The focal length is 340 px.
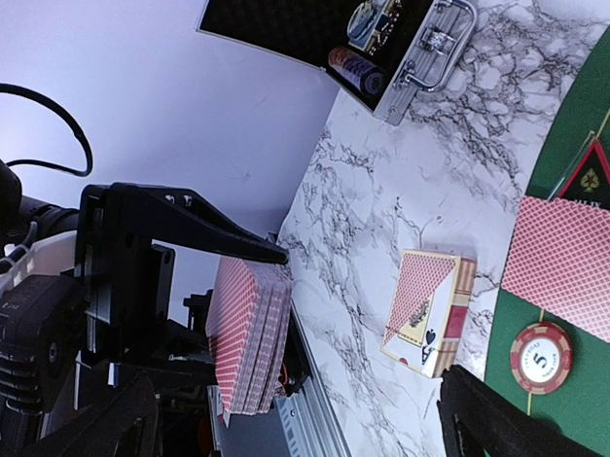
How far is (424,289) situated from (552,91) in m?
0.18

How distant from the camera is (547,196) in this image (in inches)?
6.86

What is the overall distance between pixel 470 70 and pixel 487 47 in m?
0.03

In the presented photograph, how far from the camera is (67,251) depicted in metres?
0.14

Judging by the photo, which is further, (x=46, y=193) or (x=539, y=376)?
(x=46, y=193)

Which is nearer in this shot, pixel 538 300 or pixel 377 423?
pixel 538 300

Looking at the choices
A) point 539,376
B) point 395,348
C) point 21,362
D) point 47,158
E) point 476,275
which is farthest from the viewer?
point 47,158

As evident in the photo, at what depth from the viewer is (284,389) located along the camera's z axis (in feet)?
1.39

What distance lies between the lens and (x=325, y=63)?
472mm

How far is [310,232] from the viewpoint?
491mm

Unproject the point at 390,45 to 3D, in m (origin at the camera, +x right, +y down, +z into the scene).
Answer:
(0.100, -0.211, 0.339)

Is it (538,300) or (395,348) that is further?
(395,348)

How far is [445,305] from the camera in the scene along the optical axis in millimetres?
219

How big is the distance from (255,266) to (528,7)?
0.29 metres

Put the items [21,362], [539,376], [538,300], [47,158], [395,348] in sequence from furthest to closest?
[47,158] > [395,348] > [538,300] > [539,376] > [21,362]

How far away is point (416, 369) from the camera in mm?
226

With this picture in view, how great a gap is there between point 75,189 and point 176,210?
50.4cm

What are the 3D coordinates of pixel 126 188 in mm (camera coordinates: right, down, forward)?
(-80, -18, 136)

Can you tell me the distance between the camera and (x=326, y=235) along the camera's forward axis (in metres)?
0.45

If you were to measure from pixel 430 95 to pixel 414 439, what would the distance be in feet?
1.04

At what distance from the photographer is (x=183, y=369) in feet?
0.51

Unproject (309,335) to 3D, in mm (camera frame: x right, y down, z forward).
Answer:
(7, 142, 428)

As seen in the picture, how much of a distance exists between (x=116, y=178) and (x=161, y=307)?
0.44 meters
